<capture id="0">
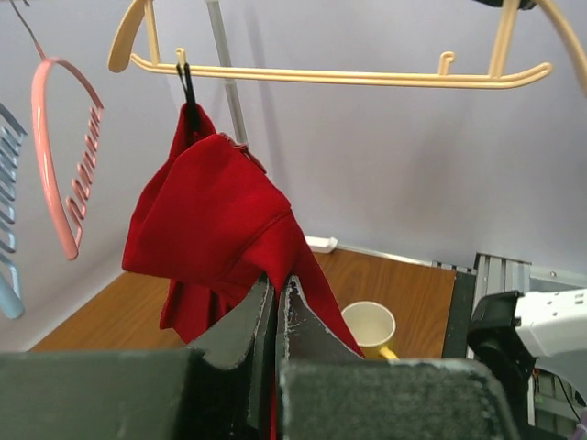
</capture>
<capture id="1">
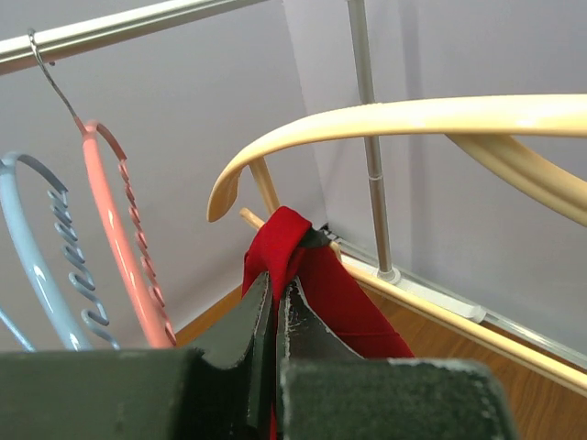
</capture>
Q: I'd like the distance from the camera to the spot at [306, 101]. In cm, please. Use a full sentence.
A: The range from the camera to the spot at [306, 101] is 77.5 cm.
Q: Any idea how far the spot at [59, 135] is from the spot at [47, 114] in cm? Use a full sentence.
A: The direct distance between the spot at [59, 135] and the spot at [47, 114] works out to 3.1 cm.
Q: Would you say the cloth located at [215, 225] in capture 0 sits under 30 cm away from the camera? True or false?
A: True.
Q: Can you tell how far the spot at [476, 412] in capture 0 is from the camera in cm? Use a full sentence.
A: From where the picture was taken, the spot at [476, 412] in capture 0 is about 3.0 cm away.
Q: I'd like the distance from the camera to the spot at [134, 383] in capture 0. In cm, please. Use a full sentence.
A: Judging by eye, the spot at [134, 383] in capture 0 is 3.2 cm from the camera.
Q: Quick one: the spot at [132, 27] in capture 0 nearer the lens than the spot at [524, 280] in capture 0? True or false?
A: True.
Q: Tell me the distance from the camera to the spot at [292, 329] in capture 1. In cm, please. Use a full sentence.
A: The spot at [292, 329] in capture 1 lies at roughly 8.7 cm from the camera.
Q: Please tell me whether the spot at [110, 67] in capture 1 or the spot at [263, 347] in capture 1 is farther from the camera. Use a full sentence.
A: Of the spot at [110, 67] in capture 1 and the spot at [263, 347] in capture 1, the one with the larger depth is the spot at [110, 67] in capture 1.
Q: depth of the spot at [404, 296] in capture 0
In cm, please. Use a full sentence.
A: The camera sees the spot at [404, 296] in capture 0 at a depth of 68.3 cm.
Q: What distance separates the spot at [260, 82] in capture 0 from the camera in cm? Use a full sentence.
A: The range from the camera to the spot at [260, 82] in capture 0 is 75.9 cm.
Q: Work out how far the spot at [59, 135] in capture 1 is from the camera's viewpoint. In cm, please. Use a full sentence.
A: The distance between the lens and the spot at [59, 135] in capture 1 is 51.2 cm.
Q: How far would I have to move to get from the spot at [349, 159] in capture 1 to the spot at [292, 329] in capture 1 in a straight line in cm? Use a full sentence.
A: Measured point to point, the spot at [349, 159] in capture 1 and the spot at [292, 329] in capture 1 are 70.7 cm apart.
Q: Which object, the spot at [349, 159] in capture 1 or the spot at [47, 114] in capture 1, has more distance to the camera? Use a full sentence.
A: Ranking the spot at [349, 159] in capture 1 and the spot at [47, 114] in capture 1 by depth, the farther comes out as the spot at [349, 159] in capture 1.
